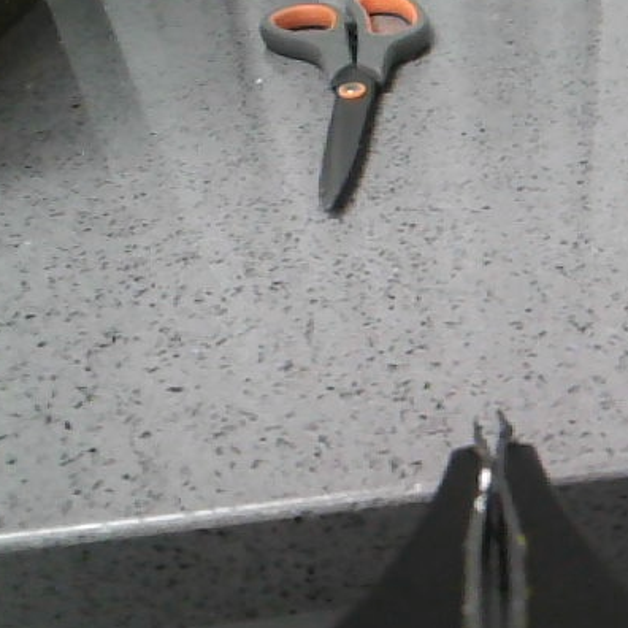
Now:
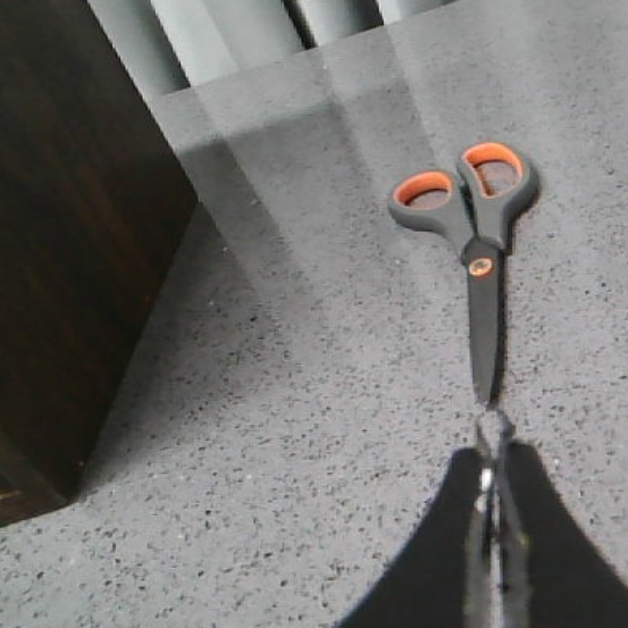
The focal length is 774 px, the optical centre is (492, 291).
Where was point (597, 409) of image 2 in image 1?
[451, 231]
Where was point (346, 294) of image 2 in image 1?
[192, 99]
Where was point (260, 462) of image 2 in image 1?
[46, 232]
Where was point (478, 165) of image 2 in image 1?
[370, 13]
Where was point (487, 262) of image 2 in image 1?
[360, 87]
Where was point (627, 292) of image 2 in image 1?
[505, 139]
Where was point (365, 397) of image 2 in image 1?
[189, 190]
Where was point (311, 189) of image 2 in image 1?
[177, 7]
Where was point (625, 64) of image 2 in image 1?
out of view
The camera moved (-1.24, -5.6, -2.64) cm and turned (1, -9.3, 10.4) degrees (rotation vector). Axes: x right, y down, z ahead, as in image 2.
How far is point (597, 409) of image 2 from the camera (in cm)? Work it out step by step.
Same point in image 1: (451, 231)
Lens distortion: small
Corrected for the turn = (451, 231) rotated by (-1, 9.3, -10.4) degrees = (567, 241)
Parallax in y = 241 - 409 = -168 px
Pixels from centre = 241 - 291 = -50 px
Depth = (focal length * move down - pixels from centre * move ahead) / parallax = (774 * (-5.6) - (-50) * (-2.64)) / (-168) = (-4334.4 - 132) / (-168) = -4466.4 / (-168) = 26.6 cm
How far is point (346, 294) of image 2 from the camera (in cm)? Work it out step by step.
Same point in image 1: (192, 99)
Lens distortion: small
Corrected for the turn = (192, 99) rotated by (-1, 9.3, -10.4) degrees = (303, 166)
Parallax in y = 166 - 294 = -128 px
Pixels from centre = 166 - 291 = -125 px
Depth = (focal length * move down - pixels from centre * move ahead) / parallax = (774 * (-5.6) - (-125) * (-2.64)) / (-128) = (-4334.4 - 330) / (-128) = -4664.4 / (-128) = 36.4 cm
